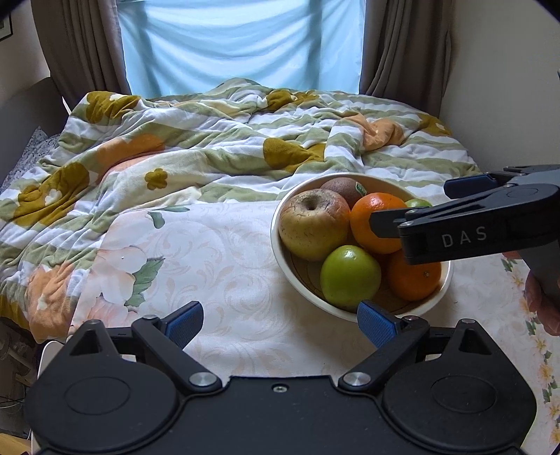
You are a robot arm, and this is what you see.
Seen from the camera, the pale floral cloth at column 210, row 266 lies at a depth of 10.6 inches.
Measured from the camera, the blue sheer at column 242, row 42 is 40.7 inches away.
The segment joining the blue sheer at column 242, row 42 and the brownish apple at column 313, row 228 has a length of 52.3 inches.
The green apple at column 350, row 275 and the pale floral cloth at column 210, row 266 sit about 5.7 inches from each other.
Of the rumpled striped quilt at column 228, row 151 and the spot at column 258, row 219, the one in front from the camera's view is the spot at column 258, row 219.
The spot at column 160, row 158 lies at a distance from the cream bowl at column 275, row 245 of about 22.4 inches.
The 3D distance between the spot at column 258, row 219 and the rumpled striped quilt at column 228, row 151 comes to 17.0 inches.
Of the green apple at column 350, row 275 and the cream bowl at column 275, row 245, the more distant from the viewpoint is the cream bowl.
